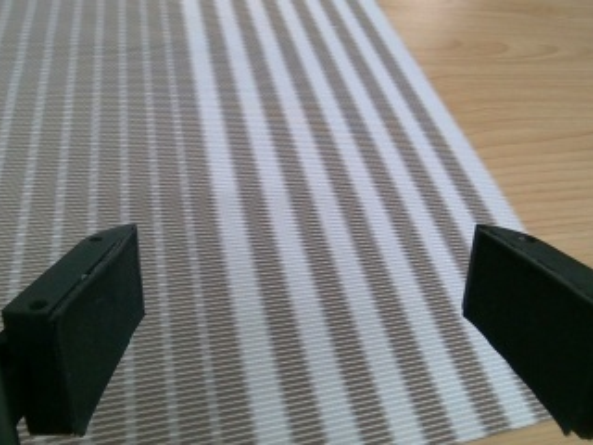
> At what distance from the camera does the mat seen at (247, 186) appear? A rough figure will do.
7 in.
